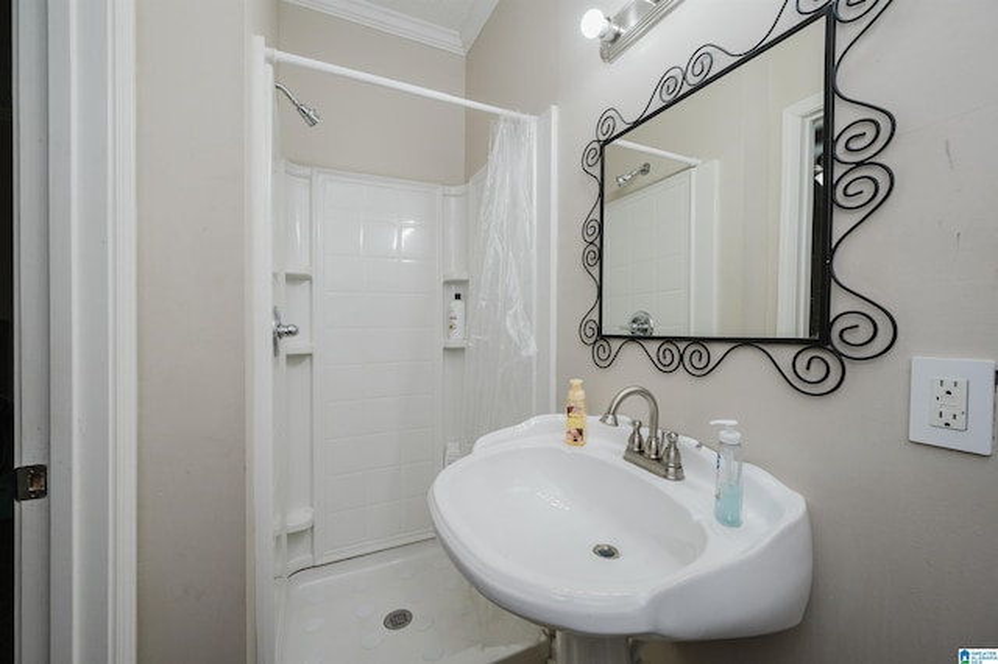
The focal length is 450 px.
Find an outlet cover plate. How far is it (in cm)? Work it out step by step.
Pixel: (975, 404)
Edge pixels: (927, 357), (986, 455)
Apparent size = √((986 − 927)² + (455 − 357)²) = 114 px
True size ≈ 15.9 cm
Distance from the camera = focal length × true size / apparent size = 450 × 15.9 / 114 = 62.8 cm
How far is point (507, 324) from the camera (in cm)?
147.8
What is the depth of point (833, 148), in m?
0.754
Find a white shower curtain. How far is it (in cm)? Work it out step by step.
Pixel: (504, 286)
Edge pixels: (495, 429), (513, 120)
Apparent size = √((513 − 495)² + (429 − 120)²) = 310 px
True size ≈ 102.7 cm
Distance from the camera = focal length × true size / apparent size = 450 × 102.7 / 310 = 149.1 cm
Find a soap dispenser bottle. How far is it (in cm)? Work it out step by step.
Pixel: (729, 474)
Edge pixels: (729, 420), (729, 524)
Apparent size = 524 − 420 = 104 px
True size ≈ 18.3 cm
Distance from the camera = focal length × true size / apparent size = 450 × 18.3 / 104 = 79.2 cm
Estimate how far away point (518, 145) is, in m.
1.478
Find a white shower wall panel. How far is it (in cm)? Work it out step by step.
Pixel: (376, 362)
Edge pixels: (373, 549), (379, 181)
Apparent size = √((379 − 373)² + (549 − 181)²) = 368 px
True size ≈ 153.2 cm
Distance from the camera = focal length × true size / apparent size = 450 × 153.2 / 368 = 187.3 cm
